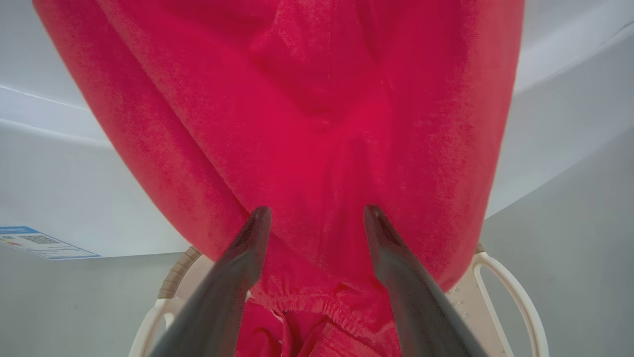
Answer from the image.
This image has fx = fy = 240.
How far back from the lens is point x=109, y=193? In centimeters, please.
18.0 centimeters
Give me the range from the camera to point x=99, y=206. In centimeters, please.
19.3 centimeters
Which is nearer to us in this shot, point x=52, y=199 or point x=145, y=214?
point x=52, y=199
how far away is point x=513, y=253 from point x=87, y=215
In centimeters, please.
53.7 centimeters
